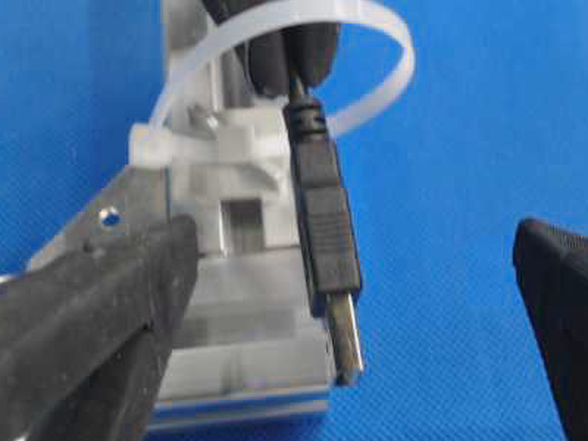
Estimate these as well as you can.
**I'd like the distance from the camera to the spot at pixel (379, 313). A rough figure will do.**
Somewhere near 21 cm.

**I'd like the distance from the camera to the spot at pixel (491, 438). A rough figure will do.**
Somewhere near 20 cm.

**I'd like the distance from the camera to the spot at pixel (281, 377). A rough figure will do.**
Somewhere near 18 cm.

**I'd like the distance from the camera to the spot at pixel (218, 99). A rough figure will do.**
Somewhere near 20 cm.

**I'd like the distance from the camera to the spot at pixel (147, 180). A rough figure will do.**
Somewhere near 20 cm.

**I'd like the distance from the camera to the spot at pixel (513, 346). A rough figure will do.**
Somewhere near 21 cm.

